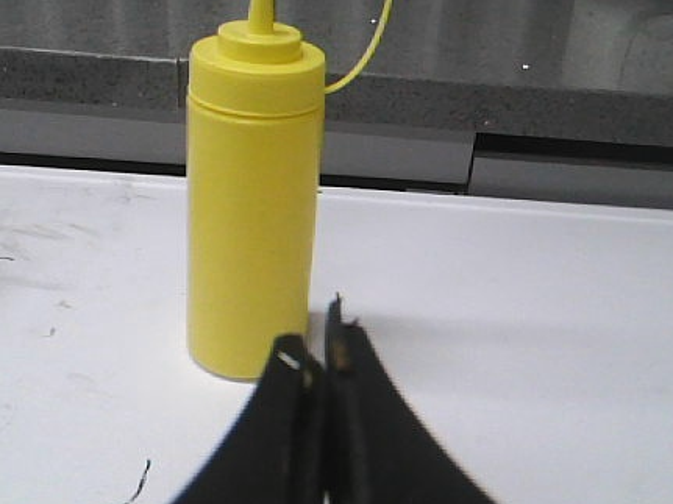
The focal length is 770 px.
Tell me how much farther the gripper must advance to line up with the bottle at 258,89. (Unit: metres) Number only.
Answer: 0.212
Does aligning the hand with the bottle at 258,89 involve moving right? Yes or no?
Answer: No.
